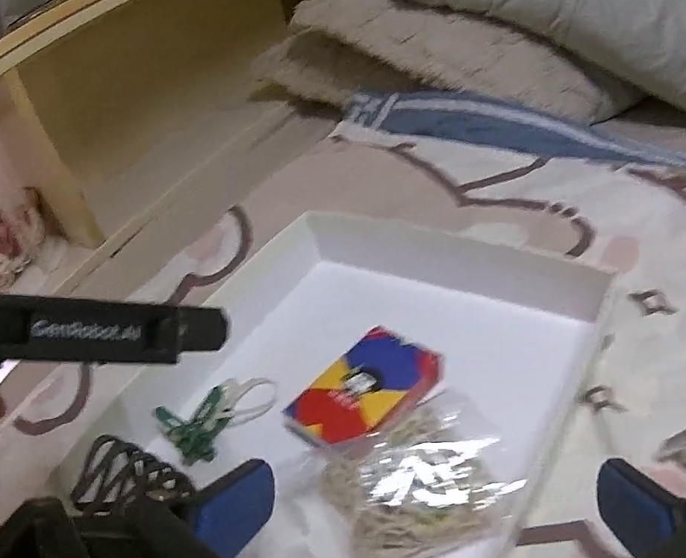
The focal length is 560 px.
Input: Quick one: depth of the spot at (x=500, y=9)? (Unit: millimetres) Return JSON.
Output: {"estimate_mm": 567}
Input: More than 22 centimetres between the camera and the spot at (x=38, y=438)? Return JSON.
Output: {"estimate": true}
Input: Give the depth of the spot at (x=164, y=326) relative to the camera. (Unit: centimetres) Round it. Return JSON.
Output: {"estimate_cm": 17}
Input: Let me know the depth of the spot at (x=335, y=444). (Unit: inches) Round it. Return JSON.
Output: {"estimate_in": 13}
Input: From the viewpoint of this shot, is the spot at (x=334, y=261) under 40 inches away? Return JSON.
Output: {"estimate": true}
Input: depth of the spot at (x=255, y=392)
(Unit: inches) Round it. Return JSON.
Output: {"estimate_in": 16}
